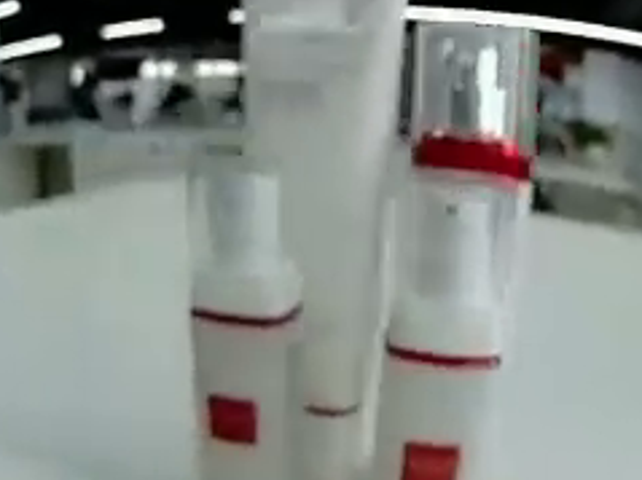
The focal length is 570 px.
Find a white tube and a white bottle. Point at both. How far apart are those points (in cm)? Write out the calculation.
White tube: pixel (323, 25), depth ≈ 16.2 cm
White bottle: pixel (245, 288), depth ≈ 14.5 cm
Gap across the image ≈ 8.8 cm
Depth gap = 16.2 - 14.5 = 1.7 cm
Total distance = √(gap across the image² + depth gap²) = √(8.8² + 1.7²) = 9.0 cm
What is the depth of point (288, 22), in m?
0.17
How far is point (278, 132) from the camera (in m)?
0.18
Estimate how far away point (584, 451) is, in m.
0.24
